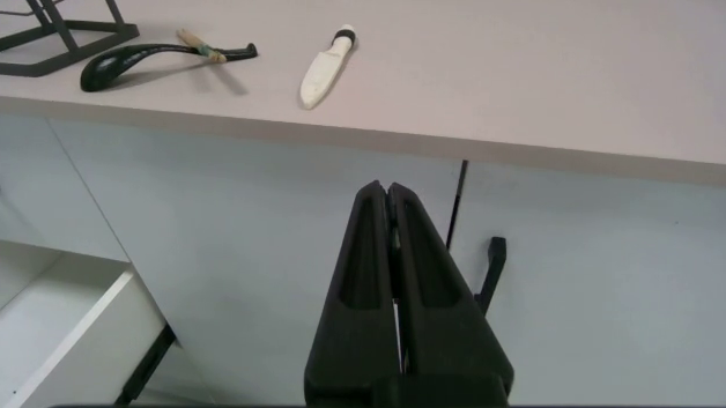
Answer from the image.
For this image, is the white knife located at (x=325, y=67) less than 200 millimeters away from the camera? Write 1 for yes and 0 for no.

0

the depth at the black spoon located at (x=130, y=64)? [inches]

approximately 13.4 inches

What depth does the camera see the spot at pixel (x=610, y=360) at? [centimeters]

approximately 43.4 centimeters

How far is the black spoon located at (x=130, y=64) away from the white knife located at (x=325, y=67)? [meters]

approximately 0.179 meters

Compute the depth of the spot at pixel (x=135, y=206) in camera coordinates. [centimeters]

approximately 40.8 centimeters

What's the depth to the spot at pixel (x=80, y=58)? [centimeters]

approximately 39.8 centimeters

